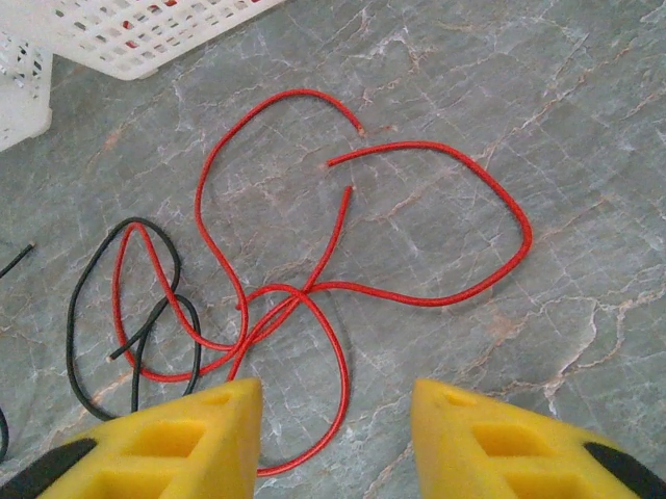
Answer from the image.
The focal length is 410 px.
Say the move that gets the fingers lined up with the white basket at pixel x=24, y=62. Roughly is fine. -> 0.24 metres left, then 0.06 metres up
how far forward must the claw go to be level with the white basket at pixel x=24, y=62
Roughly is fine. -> around 0.26 metres
